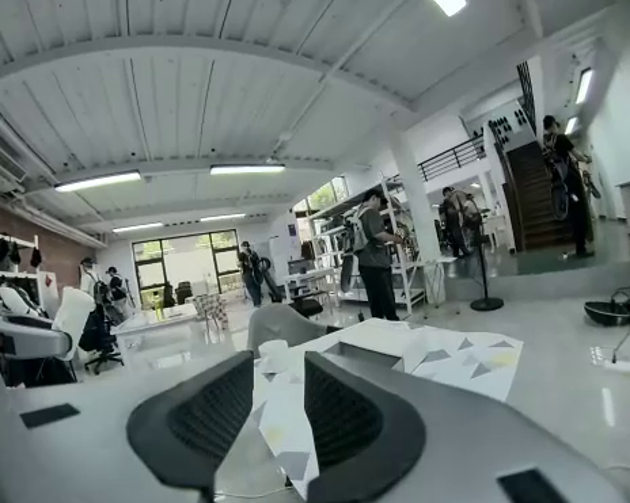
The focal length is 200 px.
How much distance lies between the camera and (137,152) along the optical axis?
2.02 meters

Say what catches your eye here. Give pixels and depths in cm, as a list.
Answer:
- table (450,355): 54.6 cm

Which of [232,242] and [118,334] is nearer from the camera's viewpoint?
[118,334]

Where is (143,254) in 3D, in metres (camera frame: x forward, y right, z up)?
(3.731, -3.934, -0.067)

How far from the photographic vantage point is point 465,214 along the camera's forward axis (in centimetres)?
235.9

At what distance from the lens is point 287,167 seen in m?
3.60

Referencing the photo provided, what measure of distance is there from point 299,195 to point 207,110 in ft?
10.86

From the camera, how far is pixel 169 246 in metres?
4.03

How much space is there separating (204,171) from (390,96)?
290.3 centimetres

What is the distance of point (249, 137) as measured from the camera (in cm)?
266.0

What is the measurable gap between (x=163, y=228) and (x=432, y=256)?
535.2 cm

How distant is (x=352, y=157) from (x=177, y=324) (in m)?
3.83

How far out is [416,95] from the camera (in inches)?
98.02

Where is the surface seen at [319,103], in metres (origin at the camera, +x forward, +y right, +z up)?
(2.360, 0.125, 1.917)

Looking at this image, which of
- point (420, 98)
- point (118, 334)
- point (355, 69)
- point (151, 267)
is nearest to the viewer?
point (118, 334)

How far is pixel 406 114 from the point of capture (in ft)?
9.00

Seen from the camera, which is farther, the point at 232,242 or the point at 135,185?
the point at 232,242

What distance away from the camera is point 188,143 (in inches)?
90.29
